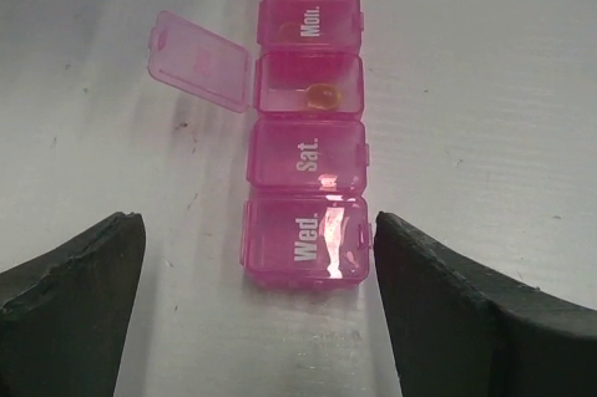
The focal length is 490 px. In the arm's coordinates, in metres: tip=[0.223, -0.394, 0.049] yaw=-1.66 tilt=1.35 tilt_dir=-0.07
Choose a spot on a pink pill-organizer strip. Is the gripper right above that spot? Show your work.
Pink pill-organizer strip: pixel (307, 233)
Where the gripper would land: (257, 231)
Offset right in the picture ≈ 0.015 m
Offset up in the picture ≈ -0.001 m
Picture right, in the arm's axes = (cos(yaw), sin(yaw)) = (cos(-1.66), sin(-1.66)) = (-0.089, -0.996)
Picture up, in the arm's axes = (-sin(yaw), cos(yaw)) = (0.996, -0.089)
Move = offset right × picture right + offset up × picture up = 0.015 × (-0.089, -0.996) + (-0.001) × (0.996, -0.089) = (-0.002, -0.015) m
Goal = tip + move = (0.223, -0.394) + (-0.002, -0.015) = (0.221, -0.409) m
Distance to move = √((-0.002)² + (-0.015)²) = 0.015 m
Lined up (within 0.02 m)? 0.015 < 0.02, so yes
